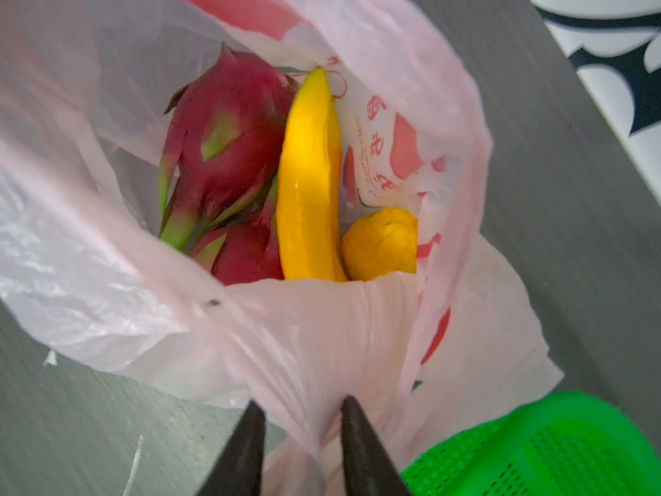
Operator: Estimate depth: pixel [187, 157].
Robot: 0.139 m.
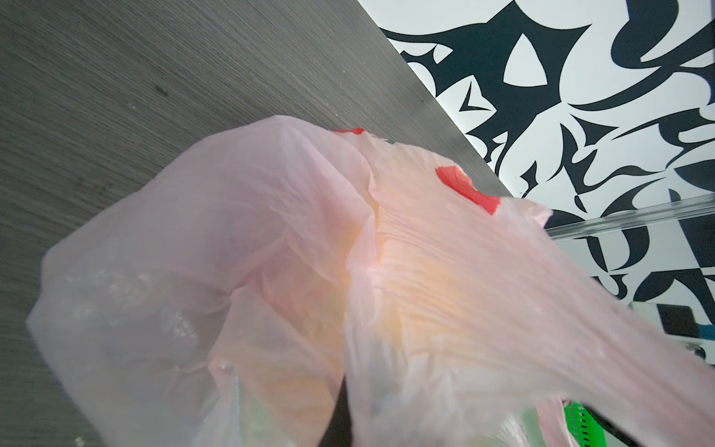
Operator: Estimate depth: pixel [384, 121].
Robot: 0.378 m.
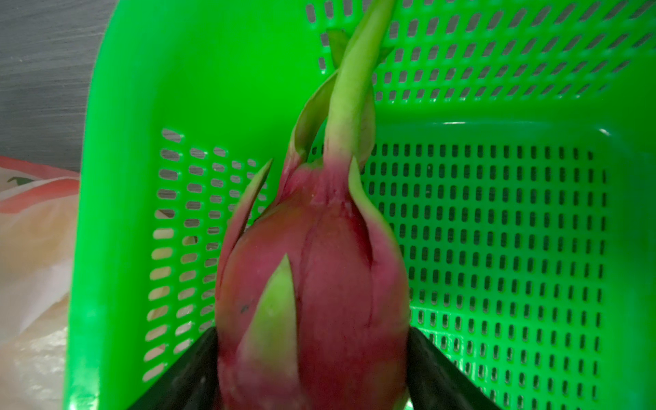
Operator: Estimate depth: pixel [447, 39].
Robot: 0.091 m.
